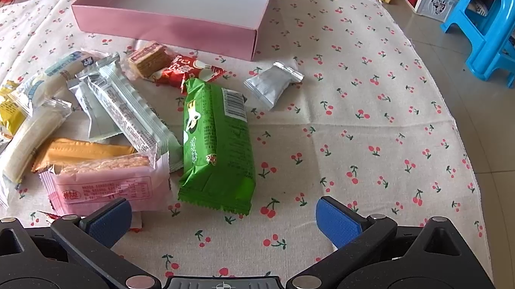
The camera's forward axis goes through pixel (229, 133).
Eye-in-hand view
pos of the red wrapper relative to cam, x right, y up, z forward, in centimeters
(-3.3, 6.1, 27.6)
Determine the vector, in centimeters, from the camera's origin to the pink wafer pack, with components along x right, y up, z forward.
(-8.1, -3.6, 18.5)
